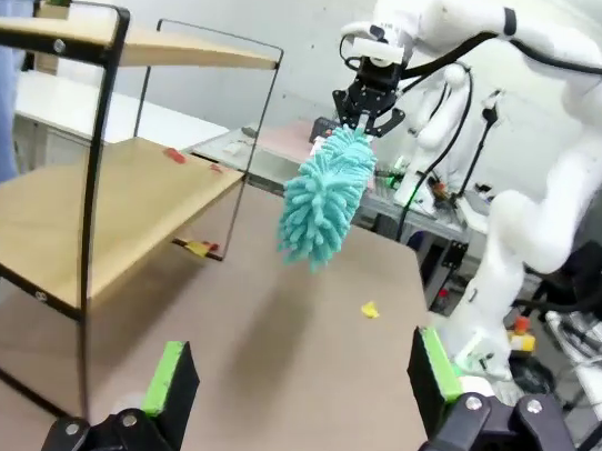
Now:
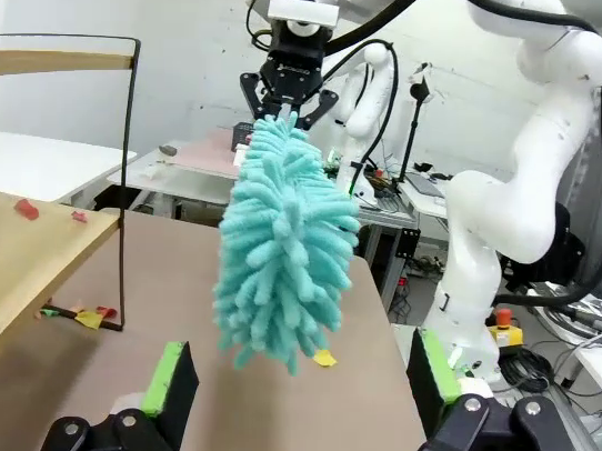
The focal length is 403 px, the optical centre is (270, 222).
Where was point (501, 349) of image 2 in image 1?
[513, 351]
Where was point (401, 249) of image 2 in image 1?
[448, 259]
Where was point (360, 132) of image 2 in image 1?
[429, 145]
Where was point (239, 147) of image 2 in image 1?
[317, 139]
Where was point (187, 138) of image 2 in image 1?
[268, 123]
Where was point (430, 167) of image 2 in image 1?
[489, 189]
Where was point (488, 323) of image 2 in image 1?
[506, 325]
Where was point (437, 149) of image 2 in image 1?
[499, 172]
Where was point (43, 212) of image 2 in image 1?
[188, 160]
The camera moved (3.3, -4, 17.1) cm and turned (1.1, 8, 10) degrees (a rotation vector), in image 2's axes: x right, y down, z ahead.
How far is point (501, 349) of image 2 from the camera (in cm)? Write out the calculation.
Match in image 1: (513, 351)
Lens distortion: too large to triangulate
Depth by eye ≈ 75.9 cm
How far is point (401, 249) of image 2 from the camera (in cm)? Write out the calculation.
Match in image 1: (448, 259)
Lens distortion: too large to triangulate
Depth by eye ≈ 181.9 cm
